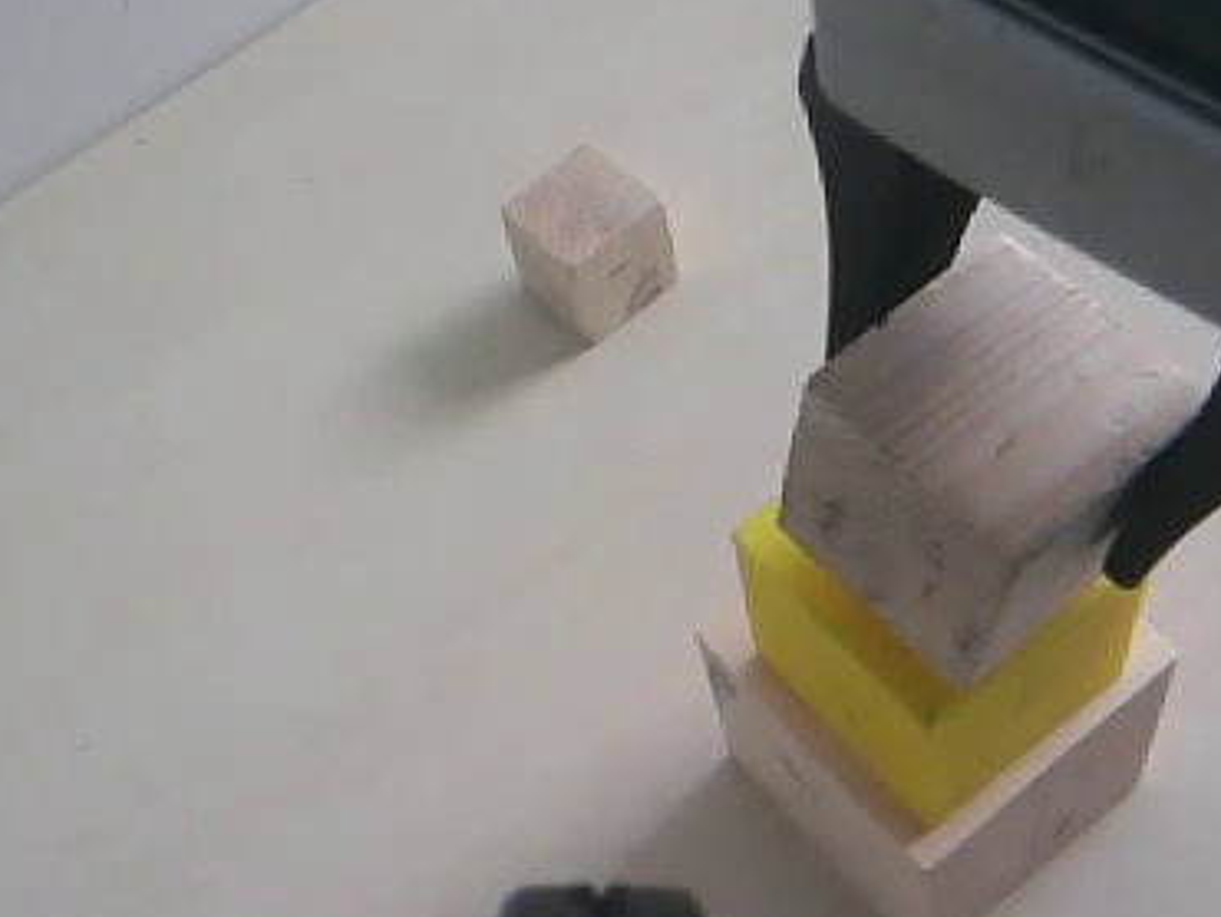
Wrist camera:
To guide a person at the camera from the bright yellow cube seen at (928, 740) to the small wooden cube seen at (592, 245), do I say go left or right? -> Left
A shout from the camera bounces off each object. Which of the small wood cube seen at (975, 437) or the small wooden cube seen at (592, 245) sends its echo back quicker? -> The small wood cube
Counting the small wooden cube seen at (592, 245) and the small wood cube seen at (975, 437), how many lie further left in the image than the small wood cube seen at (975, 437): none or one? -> One
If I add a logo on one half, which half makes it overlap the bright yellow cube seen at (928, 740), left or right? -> Right
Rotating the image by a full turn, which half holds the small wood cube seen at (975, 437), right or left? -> Right
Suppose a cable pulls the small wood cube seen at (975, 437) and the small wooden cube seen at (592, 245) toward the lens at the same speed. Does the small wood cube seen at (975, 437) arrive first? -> Yes
